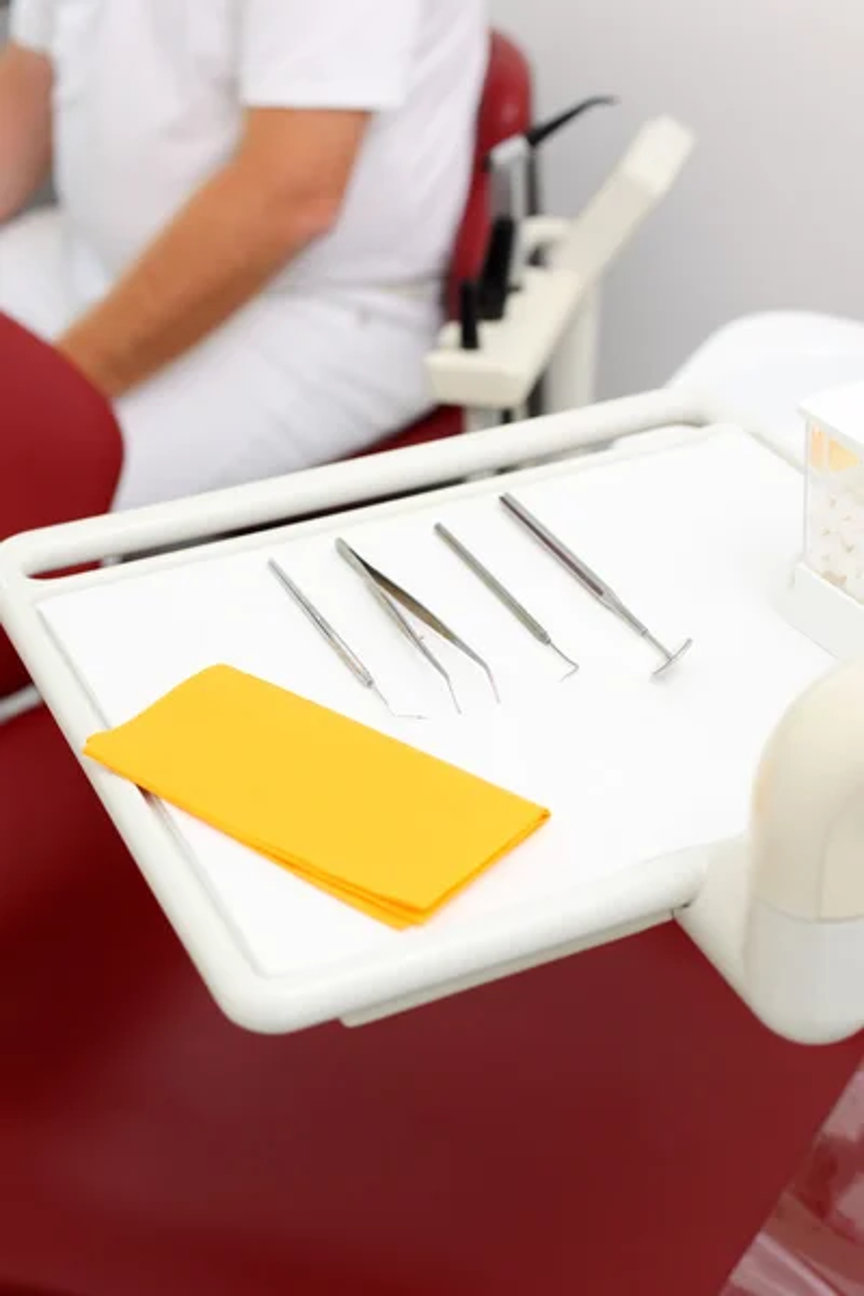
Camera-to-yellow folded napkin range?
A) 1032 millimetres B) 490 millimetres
A)
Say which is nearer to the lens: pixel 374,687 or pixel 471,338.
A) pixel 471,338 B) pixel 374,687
B)
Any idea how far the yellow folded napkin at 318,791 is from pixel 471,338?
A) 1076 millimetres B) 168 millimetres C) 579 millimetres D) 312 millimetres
C)
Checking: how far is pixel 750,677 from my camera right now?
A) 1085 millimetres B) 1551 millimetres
A)
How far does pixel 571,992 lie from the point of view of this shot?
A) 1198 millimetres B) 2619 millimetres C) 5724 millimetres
A)
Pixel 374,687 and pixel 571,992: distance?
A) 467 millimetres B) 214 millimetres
B)
